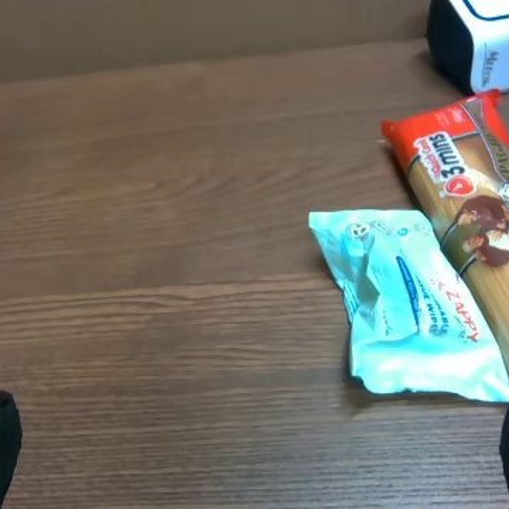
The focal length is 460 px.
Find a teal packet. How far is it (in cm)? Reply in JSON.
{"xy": [424, 347], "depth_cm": 23.3}
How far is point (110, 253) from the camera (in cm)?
33.8
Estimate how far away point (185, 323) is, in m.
0.286
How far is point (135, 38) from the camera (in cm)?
58.5
